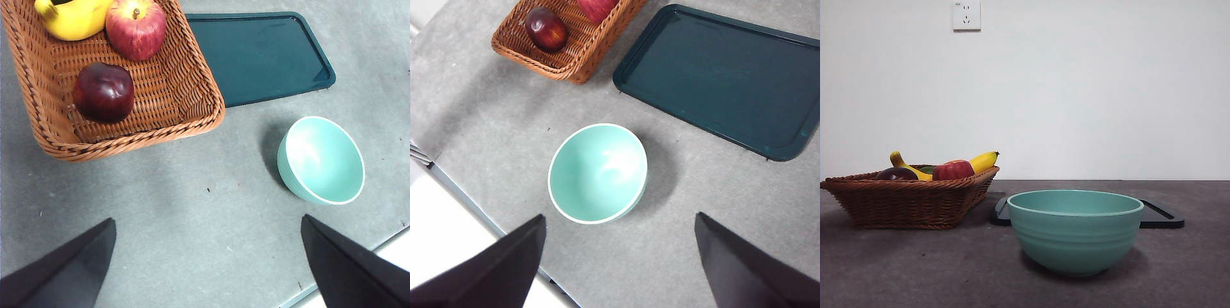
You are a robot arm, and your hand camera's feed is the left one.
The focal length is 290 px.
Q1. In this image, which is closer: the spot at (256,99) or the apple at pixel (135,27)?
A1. the apple at pixel (135,27)

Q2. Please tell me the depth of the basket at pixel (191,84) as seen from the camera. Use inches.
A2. 14.2 in

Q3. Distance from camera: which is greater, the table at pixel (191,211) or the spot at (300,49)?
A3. the spot at (300,49)

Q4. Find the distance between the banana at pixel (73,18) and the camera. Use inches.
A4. 12.4 in

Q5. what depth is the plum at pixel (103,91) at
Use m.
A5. 0.288 m

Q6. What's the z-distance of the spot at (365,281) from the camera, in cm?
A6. 7.9 cm

